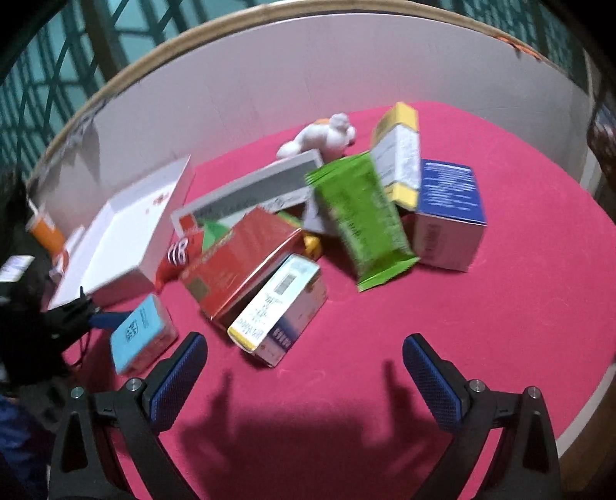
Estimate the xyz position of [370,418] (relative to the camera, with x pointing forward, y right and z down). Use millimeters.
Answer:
(114, 39, 89)

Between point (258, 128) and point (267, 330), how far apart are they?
447 mm

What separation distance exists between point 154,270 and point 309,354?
20.1cm

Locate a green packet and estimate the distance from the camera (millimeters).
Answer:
(358, 219), 157 millimeters

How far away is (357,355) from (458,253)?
0.102 meters

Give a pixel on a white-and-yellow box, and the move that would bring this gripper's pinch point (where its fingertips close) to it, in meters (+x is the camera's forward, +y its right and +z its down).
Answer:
(281,308), offset (0.005, -0.014, -0.012)

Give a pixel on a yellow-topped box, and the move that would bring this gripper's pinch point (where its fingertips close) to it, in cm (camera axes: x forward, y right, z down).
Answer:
[399, 154], offset (2.8, 7.2, -12.3)

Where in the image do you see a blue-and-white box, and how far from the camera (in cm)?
(449, 215), 12.7 cm

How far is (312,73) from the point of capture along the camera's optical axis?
0.359 metres

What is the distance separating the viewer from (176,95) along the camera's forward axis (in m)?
0.327

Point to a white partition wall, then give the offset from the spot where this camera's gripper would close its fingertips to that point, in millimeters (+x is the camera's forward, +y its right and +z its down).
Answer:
(270, 85), offset (234, -68, -394)

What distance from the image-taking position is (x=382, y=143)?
188 mm

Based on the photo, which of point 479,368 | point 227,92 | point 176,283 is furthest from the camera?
point 227,92

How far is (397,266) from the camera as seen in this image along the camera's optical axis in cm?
16.3

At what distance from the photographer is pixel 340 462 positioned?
3.93 inches

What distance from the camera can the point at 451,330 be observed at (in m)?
0.132

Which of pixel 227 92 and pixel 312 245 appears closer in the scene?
pixel 312 245

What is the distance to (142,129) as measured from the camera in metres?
0.350

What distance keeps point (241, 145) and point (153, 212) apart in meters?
0.231

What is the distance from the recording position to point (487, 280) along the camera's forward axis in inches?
5.65

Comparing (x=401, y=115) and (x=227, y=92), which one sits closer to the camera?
(x=401, y=115)

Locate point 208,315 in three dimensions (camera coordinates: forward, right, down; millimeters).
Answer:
(133, -58, 30)

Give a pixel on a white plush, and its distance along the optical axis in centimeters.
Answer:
(323,137), 25.9 centimeters
